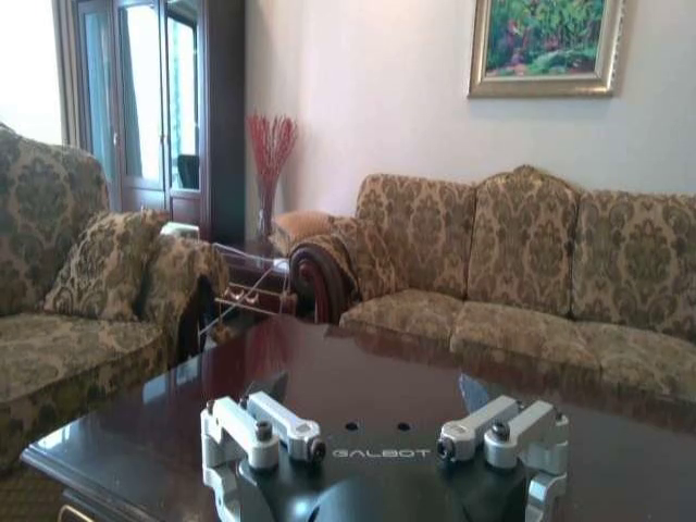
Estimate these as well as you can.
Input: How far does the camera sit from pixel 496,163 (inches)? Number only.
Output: 87.4
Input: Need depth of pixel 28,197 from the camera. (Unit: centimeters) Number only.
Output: 140.8
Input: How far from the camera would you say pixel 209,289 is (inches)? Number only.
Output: 59.2
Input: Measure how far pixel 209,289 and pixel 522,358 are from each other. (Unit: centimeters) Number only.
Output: 129.0
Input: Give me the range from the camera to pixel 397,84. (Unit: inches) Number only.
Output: 95.2
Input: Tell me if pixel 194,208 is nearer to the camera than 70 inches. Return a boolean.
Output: false
